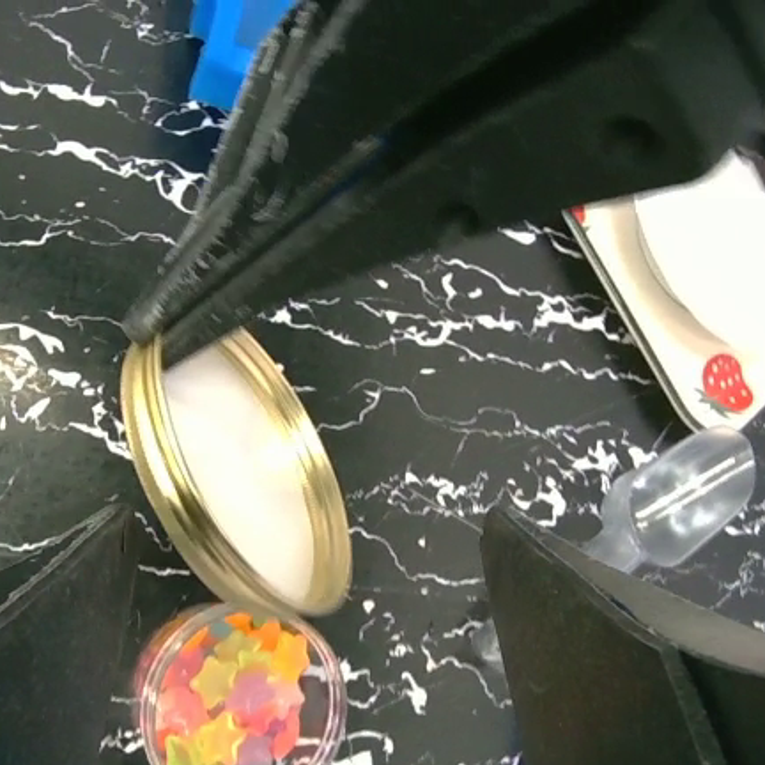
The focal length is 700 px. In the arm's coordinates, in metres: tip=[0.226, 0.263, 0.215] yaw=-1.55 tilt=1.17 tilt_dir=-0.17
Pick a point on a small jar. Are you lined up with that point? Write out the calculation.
Small jar: at (236, 686)
Where the gripper would land if it went straight down: (268, 535)
Gap right in the image ≈ 0.037 m (measured parallel to the ground, though from here the point appears left of the landing spot)
Gap up in the image ≈ -0.048 m
Image right, in the arm's axes = (cos(yaw), sin(yaw)) = (cos(-1.55), sin(-1.55)) = (0.021, -1.000)
Image up, in the arm's axes = (-sin(yaw), cos(yaw)) = (1.000, 0.021)
Move = gap right · image right + gap up · image up = 0.037 · (0.021, -1.000) + (-0.048) · (1.000, 0.021) = (-0.047, -0.038) m
New position = tip + move = (0.226, 0.263) + (-0.047, -0.038) = (0.179, 0.225) m
Distance to move = √((-0.047)² + (-0.038)²) = 0.060 m
Lined up (within 0.02 m)? 0.060 ≥ 0.02, so no
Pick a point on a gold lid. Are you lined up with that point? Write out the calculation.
Gold lid: at (197, 539)
Where the gripper would land if it went straight down: (268, 535)
Gap right in the image ≈ -0.023 m
Gap up in the image ≈ -0.004 m
Image right, in the arm's axes = (cos(yaw), sin(yaw)) = (cos(-1.55), sin(-1.55)) = (0.021, -1.000)
Image up, in the arm's axes = (-sin(yaw), cos(yaw)) = (1.000, 0.021)
Move = gap right · image right + gap up · image up = -0.023 · (0.021, -1.000) + (-0.004) · (1.000, 0.021) = (-0.004, 0.023) m
New position = tip + move = (0.226, 0.263) + (-0.004, 0.023) = (0.222, 0.286) m
Distance to move = √((-0.004)² + 0.023²) = 0.023 m
Lined up (within 0.02 m)? 0.023 ≥ 0.02, so no
